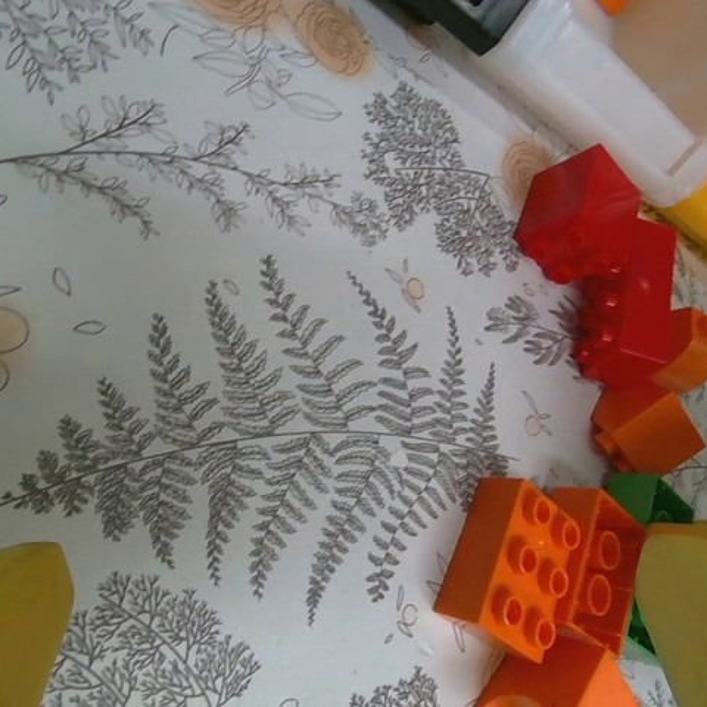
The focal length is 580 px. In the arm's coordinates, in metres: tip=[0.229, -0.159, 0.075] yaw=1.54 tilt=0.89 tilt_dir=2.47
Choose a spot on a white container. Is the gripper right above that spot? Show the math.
White container: pixel (666, 81)
Going straight down, the gripper lands at: (206, 538)
Offset right in the image ≈ 0.205 m
Offset up in the image ≈ 0.195 m
Image right, in the arm's axes = (cos(yaw), sin(yaw)) = (cos(1.54), sin(1.54)) = (0.031, 1.000)
Image up, in the arm's axes = (-sin(yaw), cos(yaw)) = (-1.000, 0.031)
Move = offset right · image right + offset up · image up = 0.205 · (0.031, 1.000) + 0.195 · (-1.000, 0.031) = (-0.189, 0.211) m
Target = tip + move = (0.229, -0.159) + (-0.189, 0.211) = (0.040, 0.052) m
Distance to move = √((-0.189)² + 0.211²) = 0.283 m
Lined up (within 0.02 m)? 0.283 ≥ 0.02, so no
